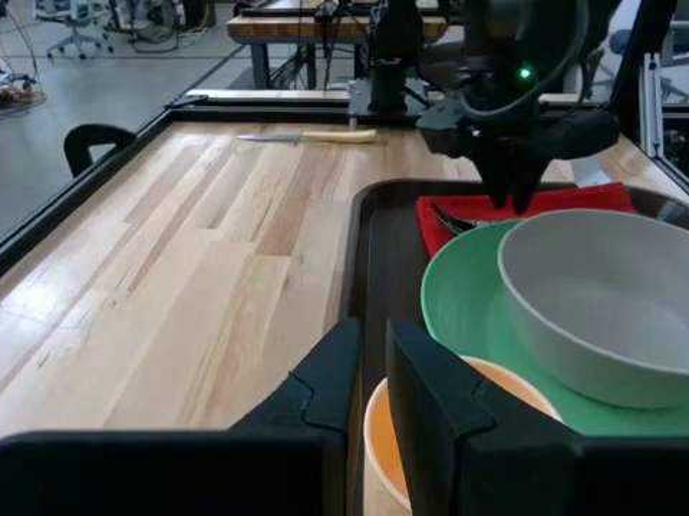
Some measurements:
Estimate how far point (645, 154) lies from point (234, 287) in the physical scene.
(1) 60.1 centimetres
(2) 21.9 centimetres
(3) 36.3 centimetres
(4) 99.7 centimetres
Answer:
(1)
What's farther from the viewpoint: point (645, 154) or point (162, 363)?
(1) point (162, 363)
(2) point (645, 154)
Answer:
(2)
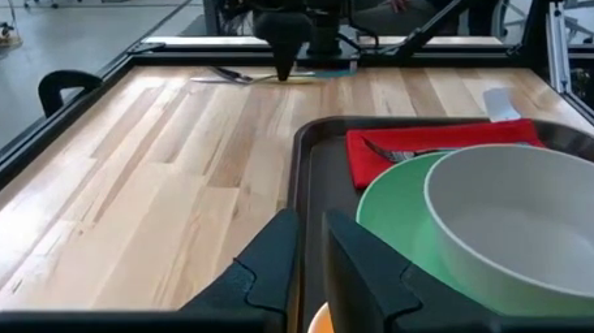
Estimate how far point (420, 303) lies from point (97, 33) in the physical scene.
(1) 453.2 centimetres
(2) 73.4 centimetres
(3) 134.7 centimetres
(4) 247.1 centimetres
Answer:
(1)
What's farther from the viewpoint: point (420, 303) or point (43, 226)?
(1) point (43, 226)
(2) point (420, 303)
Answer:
(1)
